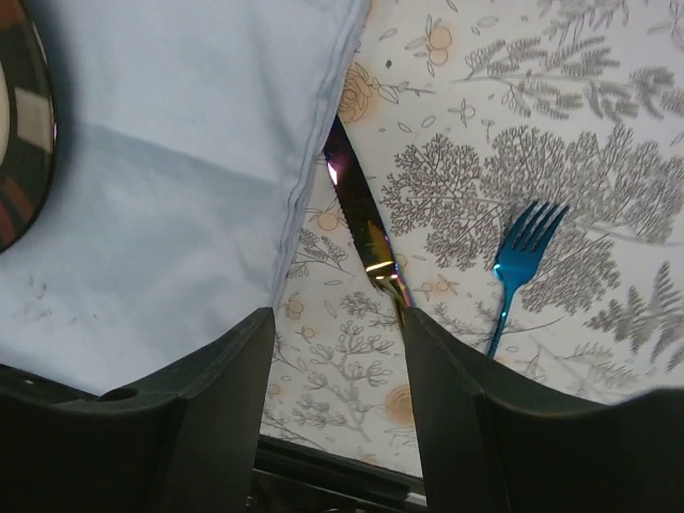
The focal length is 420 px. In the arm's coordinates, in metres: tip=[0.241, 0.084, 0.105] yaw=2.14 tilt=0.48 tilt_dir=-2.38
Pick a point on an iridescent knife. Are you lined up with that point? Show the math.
Iridescent knife: at (371, 241)
Spot straight below the gripper: (357, 230)
Offset right in the picture: about 0.008 m
Offset up in the picture: about -0.006 m
Picture right, in the arm's axes = (cos(yaw), sin(yaw)) = (cos(2.14), sin(2.14)) = (-0.539, 0.842)
Picture up, in the arm's axes = (-sin(yaw), cos(yaw)) = (-0.842, -0.539)
Move = offset right * picture right + offset up * picture up = 0.008 * (-0.539, 0.842) + (-0.006) * (-0.842, -0.539) = (0.001, 0.010) m
New position = tip + move = (0.241, 0.084) + (0.001, 0.010) = (0.242, 0.094) m
Length of the move = sqrt(0.001^2 + 0.010^2) = 0.010 m
Lined up (within 0.02 m)? 0.010 < 0.02, so yes
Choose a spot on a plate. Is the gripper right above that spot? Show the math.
Plate: at (27, 112)
Spot straight below the gripper: (357, 230)
Offset right in the picture: about -0.163 m
Offset up in the picture: about 0.063 m
Picture right, in the arm's axes = (cos(yaw), sin(yaw)) = (cos(2.14), sin(2.14)) = (-0.539, 0.842)
Picture up, in the arm's axes = (-sin(yaw), cos(yaw)) = (-0.842, -0.539)
Move = offset right * picture right + offset up * picture up = -0.163 * (-0.539, 0.842) + 0.063 * (-0.842, -0.539) = (0.035, -0.171) m
New position = tip + move = (0.241, 0.084) + (0.035, -0.171) = (0.276, -0.087) m
Length of the move = sqrt(0.035^2 + (-0.171)^2) = 0.175 m
Lined up (within 0.02 m)? 0.175 >= 0.02, so no
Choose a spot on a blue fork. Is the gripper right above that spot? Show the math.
Blue fork: at (518, 257)
Spot straight below the gripper: (357, 230)
Offset right in the picture: about 0.090 m
Offset up in the picture: about -0.013 m
Picture right, in the arm's axes = (cos(yaw), sin(yaw)) = (cos(2.14), sin(2.14)) = (-0.539, 0.842)
Picture up, in the arm's axes = (-sin(yaw), cos(yaw)) = (-0.842, -0.539)
Move = offset right * picture right + offset up * picture up = 0.090 * (-0.539, 0.842) + (-0.013) * (-0.842, -0.539) = (-0.038, 0.083) m
New position = tip + move = (0.241, 0.084) + (-0.038, 0.083) = (0.203, 0.167) m
Length of the move = sqrt((-0.038)^2 + 0.083^2) = 0.091 m
Lined up (within 0.02 m)? 0.091 >= 0.02, so no
